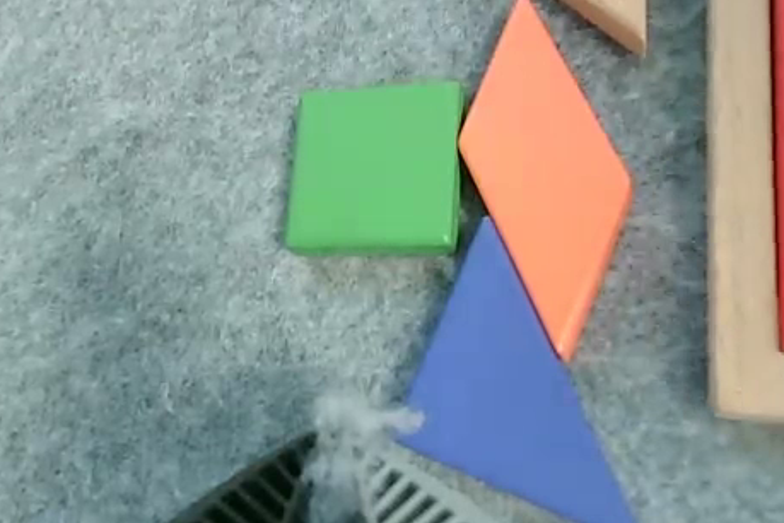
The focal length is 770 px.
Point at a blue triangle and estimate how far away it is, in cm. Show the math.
Position in the image: (492, 393)
Endpoints: (422, 452), (570, 377)
Size in the image = √((570 - 422)² + (452 - 377)²) = 166 px
Real size ≈ 3.0 cm
Depth = focal length × real size / size in the image = 770 × 3.0 / 166 = 13.9 cm
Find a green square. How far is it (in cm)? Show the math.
Position in the image: (376, 175)
Endpoints: (294, 167), (458, 167)
Size in the image = 458 - 294 = 164 px
Real size ≈ 3.6 cm
Depth = focal length × real size / size in the image = 770 × 3.6 / 164 = 16.9 cm
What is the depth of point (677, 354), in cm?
14.0
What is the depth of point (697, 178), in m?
0.145
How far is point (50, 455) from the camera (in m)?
0.184
